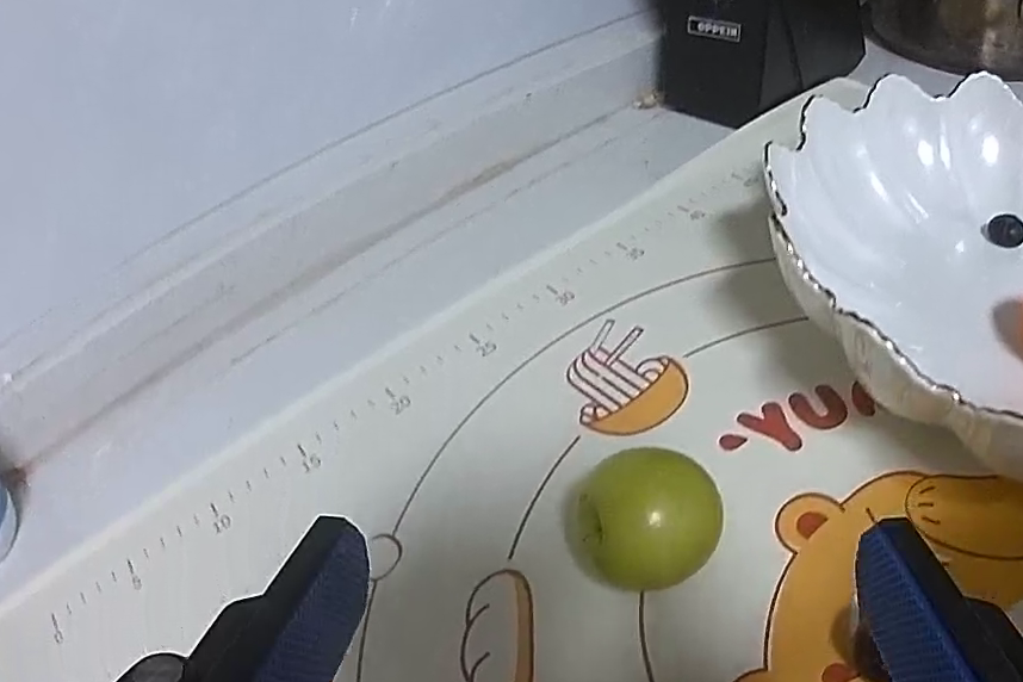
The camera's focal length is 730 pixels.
Q1. If a flash went off at the camera, which object would its light reach last, the green fruit at (x=650, y=513) or the black knife block at (x=749, y=39)?
A1. the black knife block

Q2. If the white scalloped bowl at (x=888, y=190) swapped spots with whatever lies at the centre of the frame, would the centre item head right or left?
A2. right

Q3. With only the camera's flash as light, would the green fruit at (x=650, y=513) receive less flash light than the black knife block at (x=749, y=39)?
A3. no

